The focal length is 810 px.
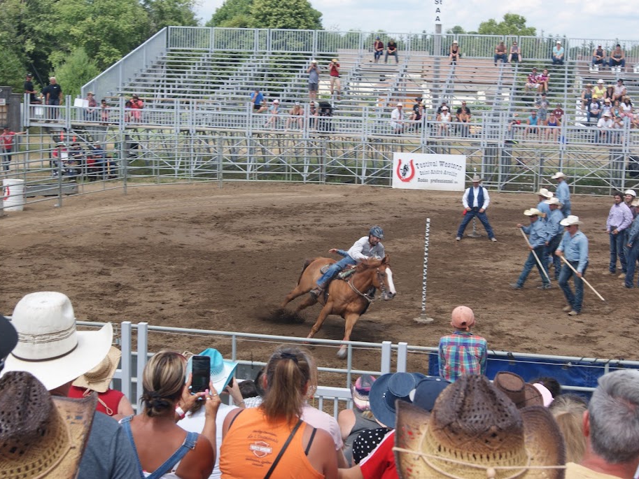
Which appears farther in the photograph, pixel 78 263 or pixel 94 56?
pixel 94 56

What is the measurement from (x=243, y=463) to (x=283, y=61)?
116 feet

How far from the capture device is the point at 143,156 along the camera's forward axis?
29.0 meters

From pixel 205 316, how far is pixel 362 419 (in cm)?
820

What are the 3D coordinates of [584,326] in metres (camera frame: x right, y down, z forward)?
(4.18, 1.38, 12.80)

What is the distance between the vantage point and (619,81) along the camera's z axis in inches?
1326

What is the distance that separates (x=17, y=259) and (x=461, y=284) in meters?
8.66

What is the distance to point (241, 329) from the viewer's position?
12.1 meters

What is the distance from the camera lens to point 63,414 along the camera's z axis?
2.49 metres

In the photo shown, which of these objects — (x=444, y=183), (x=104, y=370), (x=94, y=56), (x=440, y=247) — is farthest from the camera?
(x=94, y=56)

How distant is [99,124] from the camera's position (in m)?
29.6

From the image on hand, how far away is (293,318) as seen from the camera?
42.4ft

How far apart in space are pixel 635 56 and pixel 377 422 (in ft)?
120

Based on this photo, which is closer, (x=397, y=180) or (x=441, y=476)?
(x=441, y=476)

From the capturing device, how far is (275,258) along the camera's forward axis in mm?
16856

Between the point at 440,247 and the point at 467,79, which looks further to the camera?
the point at 467,79

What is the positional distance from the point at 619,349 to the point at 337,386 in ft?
15.0

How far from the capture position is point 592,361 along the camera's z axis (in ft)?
24.2

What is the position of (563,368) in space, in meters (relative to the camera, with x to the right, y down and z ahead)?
(2.30, 1.21, 7.62)

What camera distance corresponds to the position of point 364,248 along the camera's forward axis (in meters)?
11.8

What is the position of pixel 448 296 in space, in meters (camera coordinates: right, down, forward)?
(2.28, 1.02, 14.35)

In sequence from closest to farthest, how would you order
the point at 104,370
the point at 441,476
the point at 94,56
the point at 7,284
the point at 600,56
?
1. the point at 441,476
2. the point at 104,370
3. the point at 7,284
4. the point at 600,56
5. the point at 94,56

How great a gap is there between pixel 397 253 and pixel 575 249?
4.83 metres
